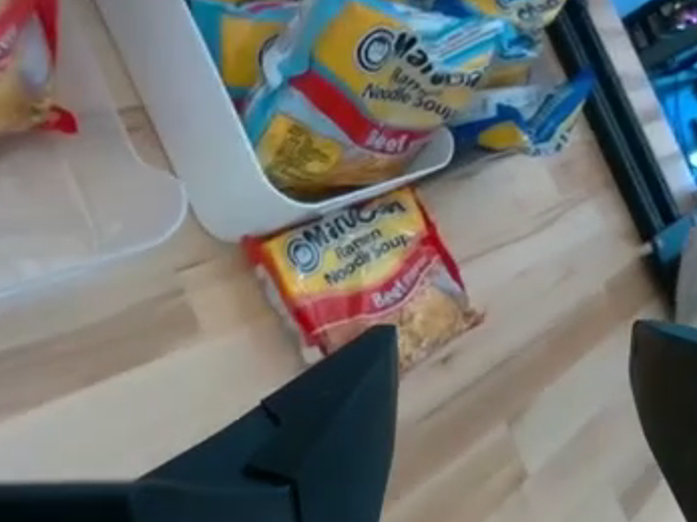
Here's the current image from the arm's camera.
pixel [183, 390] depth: 33.9 cm
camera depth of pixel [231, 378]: 35.5 cm
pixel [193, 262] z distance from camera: 36.4 cm
